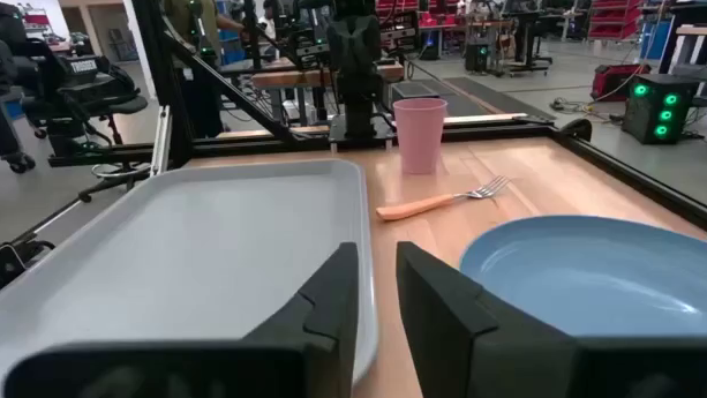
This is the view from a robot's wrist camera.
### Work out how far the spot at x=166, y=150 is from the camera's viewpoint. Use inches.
Around 27.3 inches.

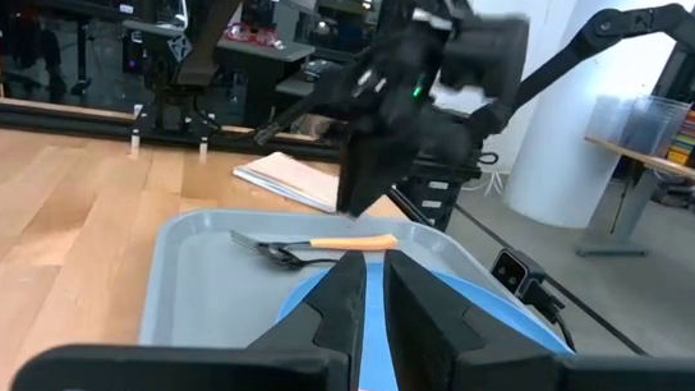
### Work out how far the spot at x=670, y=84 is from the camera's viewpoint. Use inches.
Around 118.2 inches.

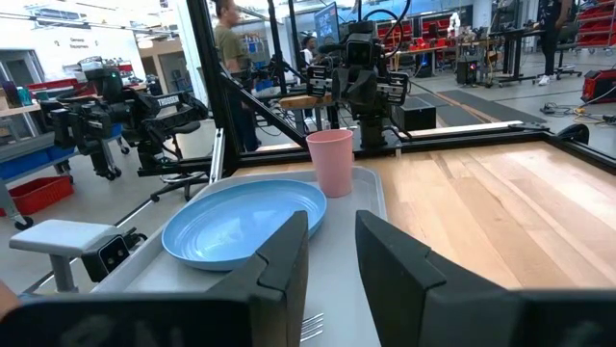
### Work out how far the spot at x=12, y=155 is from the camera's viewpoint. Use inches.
Around 113.8 inches.

